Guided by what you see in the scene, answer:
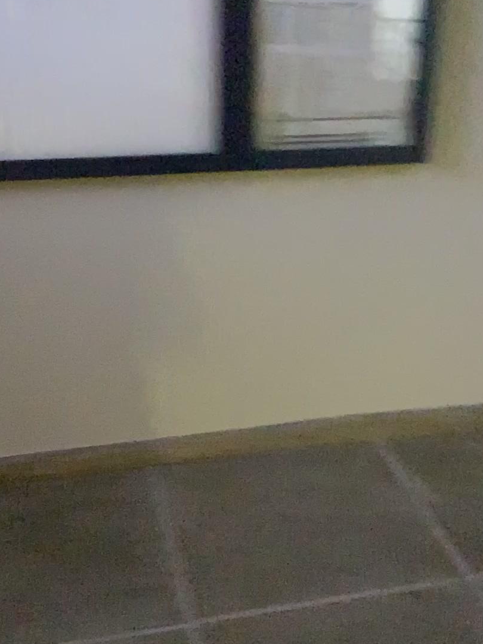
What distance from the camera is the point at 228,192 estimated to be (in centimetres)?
252

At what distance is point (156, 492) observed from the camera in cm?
263

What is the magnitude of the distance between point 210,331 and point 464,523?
86cm

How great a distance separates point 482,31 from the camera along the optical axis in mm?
2500

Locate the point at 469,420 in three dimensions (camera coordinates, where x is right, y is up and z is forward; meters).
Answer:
(0.71, -0.31, 2.95)

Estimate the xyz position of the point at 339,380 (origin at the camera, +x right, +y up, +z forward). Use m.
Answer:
(0.29, -0.17, 2.84)

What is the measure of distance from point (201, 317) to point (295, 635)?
0.90 metres

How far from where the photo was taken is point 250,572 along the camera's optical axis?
91.5 inches

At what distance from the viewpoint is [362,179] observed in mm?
2591

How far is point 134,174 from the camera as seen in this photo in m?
2.43

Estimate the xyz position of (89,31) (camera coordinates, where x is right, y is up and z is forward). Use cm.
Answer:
(-37, 70, 226)

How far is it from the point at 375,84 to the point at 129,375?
1.04 meters

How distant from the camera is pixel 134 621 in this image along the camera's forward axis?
7.12ft

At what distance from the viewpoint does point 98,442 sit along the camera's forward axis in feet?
8.94

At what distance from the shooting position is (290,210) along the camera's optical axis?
259 centimetres
